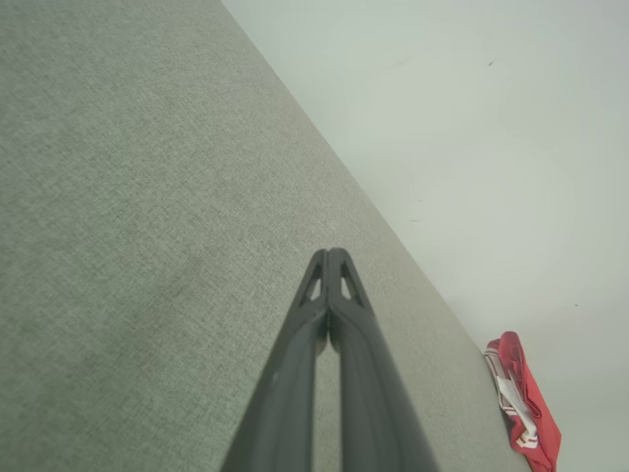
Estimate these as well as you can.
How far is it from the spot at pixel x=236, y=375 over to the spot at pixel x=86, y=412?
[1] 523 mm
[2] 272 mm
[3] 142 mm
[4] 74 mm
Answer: 4
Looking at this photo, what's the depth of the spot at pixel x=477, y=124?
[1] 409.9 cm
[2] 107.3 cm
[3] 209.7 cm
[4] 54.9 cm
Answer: 4
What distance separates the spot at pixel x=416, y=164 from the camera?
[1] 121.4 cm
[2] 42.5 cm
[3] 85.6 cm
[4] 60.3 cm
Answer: 4
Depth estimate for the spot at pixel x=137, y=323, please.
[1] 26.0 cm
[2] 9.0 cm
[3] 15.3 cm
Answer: 3
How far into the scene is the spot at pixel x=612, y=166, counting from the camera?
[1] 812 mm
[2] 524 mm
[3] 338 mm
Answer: 2
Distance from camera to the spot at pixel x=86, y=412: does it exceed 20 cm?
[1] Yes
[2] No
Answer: 2
